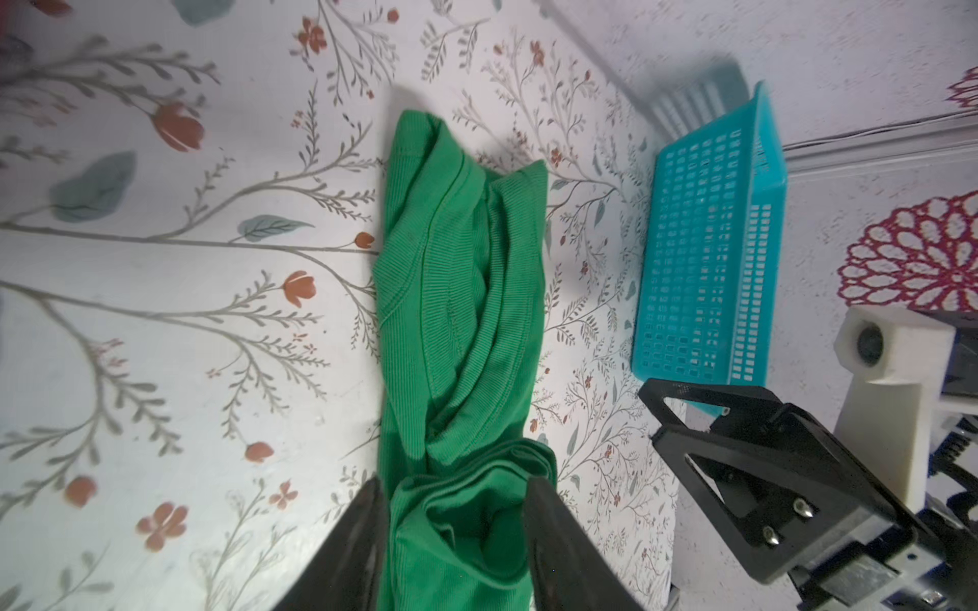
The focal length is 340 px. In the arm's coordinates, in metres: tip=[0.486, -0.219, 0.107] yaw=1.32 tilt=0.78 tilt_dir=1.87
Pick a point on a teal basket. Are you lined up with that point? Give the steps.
Teal basket: at (704, 316)
Spot straight below the gripper: (323, 395)
Offset right in the picture ≈ 0.366 m
Offset up in the picture ≈ 0.012 m
Picture right, in the arm's axes = (cos(yaw), sin(yaw)) = (cos(1.32), sin(1.32)) = (0.248, 0.969)
Picture up, in the arm's axes = (-sin(yaw), cos(yaw)) = (-0.969, 0.248)
Move = offset right × picture right + offset up × picture up = 0.366 × (0.248, 0.969) + 0.012 × (-0.969, 0.248) = (0.079, 0.358) m
New position = tip + move = (0.486, -0.219) + (0.079, 0.358) = (0.565, 0.139) m
Length of the move = √(0.079² + 0.358²) = 0.367 m
Lined up (within 0.02 m)? 0.367 ≥ 0.02, so no
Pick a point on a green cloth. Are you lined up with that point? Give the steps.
Green cloth: at (460, 261)
Spot straight below the gripper: (323, 395)
Offset right in the picture ≈ 0.079 m
Offset up in the picture ≈ 0.064 m
Picture right, in the arm's axes = (cos(yaw), sin(yaw)) = (cos(1.32), sin(1.32)) = (0.248, 0.969)
Picture up, in the arm's axes = (-sin(yaw), cos(yaw)) = (-0.969, 0.248)
Move = offset right × picture right + offset up × picture up = 0.079 × (0.248, 0.969) + 0.064 × (-0.969, 0.248) = (-0.042, 0.092) m
New position = tip + move = (0.486, -0.219) + (-0.042, 0.092) = (0.444, -0.127) m
Length of the move = √((-0.042)² + 0.092²) = 0.101 m
Lined up (within 0.02 m)? 0.101 ≥ 0.02, so no
